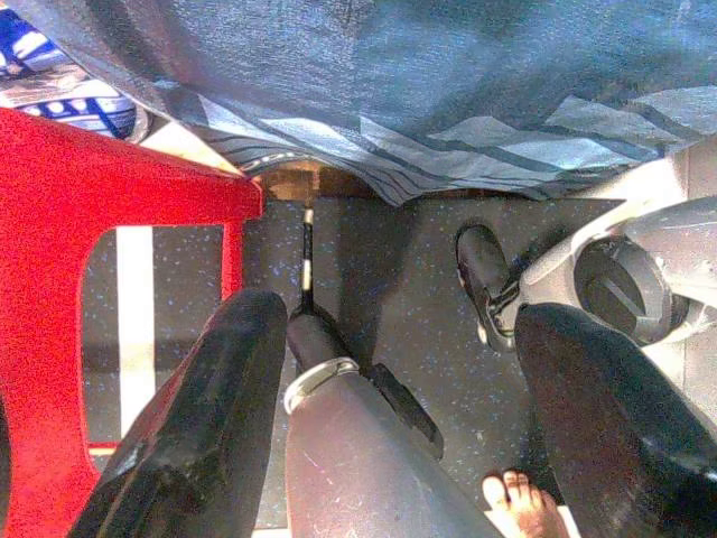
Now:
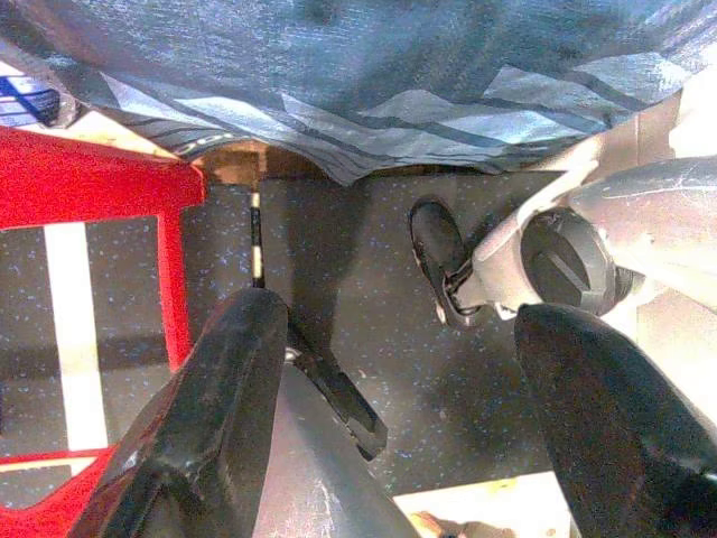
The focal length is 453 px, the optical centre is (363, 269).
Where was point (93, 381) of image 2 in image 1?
[148, 379]
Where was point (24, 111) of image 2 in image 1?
[104, 128]
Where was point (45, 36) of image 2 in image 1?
[160, 63]
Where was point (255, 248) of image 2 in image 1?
[306, 261]
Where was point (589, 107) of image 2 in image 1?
[645, 136]
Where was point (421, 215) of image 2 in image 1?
[467, 237]
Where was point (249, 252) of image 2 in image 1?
[300, 265]
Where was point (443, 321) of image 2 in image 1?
[484, 341]
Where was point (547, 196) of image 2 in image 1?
[601, 225]
